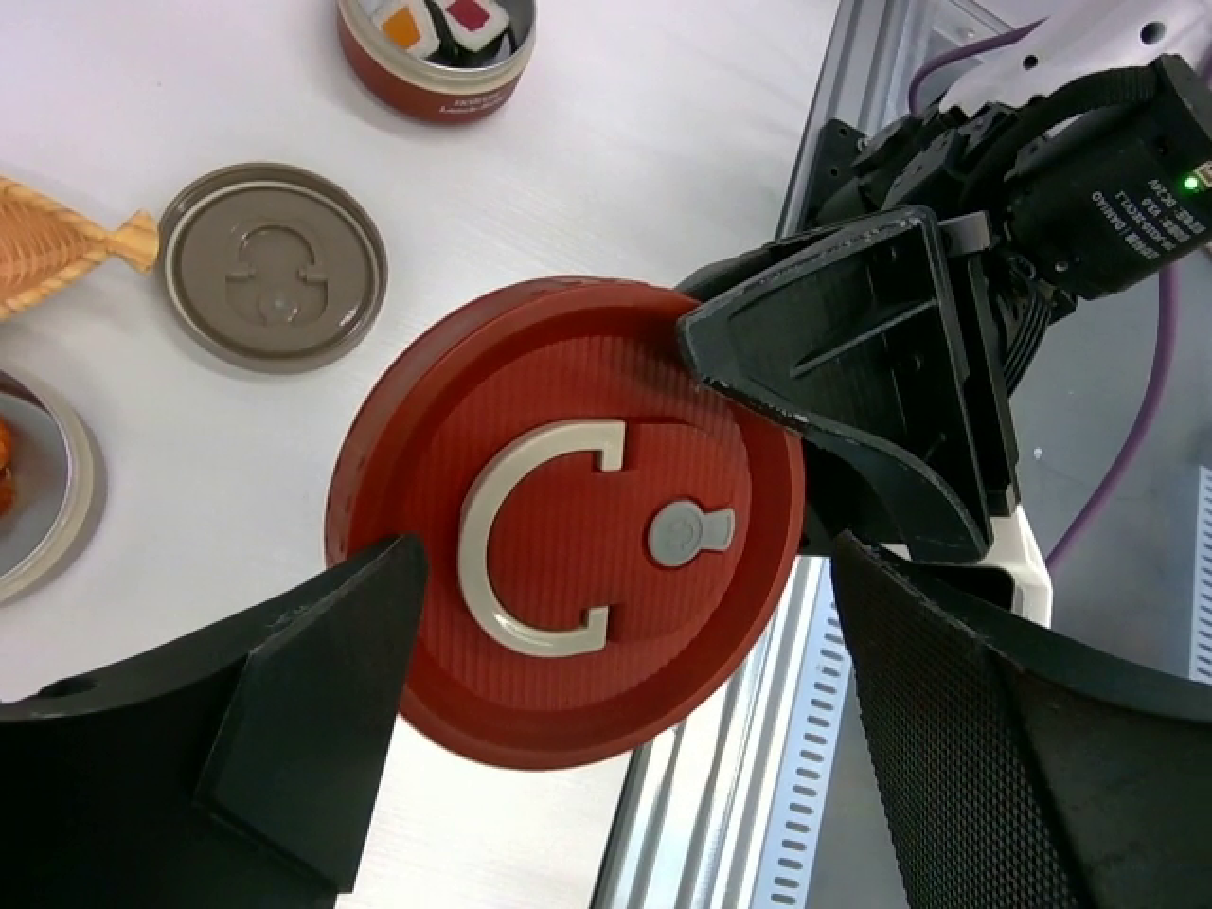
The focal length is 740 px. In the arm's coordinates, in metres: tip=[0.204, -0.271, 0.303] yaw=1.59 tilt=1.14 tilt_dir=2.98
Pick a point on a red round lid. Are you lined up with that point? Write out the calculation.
Red round lid: at (603, 512)
Spot straight below the gripper: (582, 562)
Error right in the picture ≈ 0.003 m
Error up in the picture ≈ 0.012 m
Picture right, in the arm's axes = (cos(yaw), sin(yaw)) = (cos(1.59), sin(1.59)) = (-0.019, 1.000)
Picture up, in the arm's axes = (-sin(yaw), cos(yaw)) = (-1.000, -0.019)
Move = error right · picture right + error up · picture up = 0.003 · (-0.019, 1.000) + 0.012 · (-1.000, -0.019) = (-0.012, 0.003) m
Goal = tip + move = (0.204, -0.271) + (-0.012, 0.003) = (0.192, -0.268) m
Distance to move = √((-0.012)² + 0.003²) = 0.012 m
Lined up (within 0.02 m)? 0.012 < 0.02, so yes
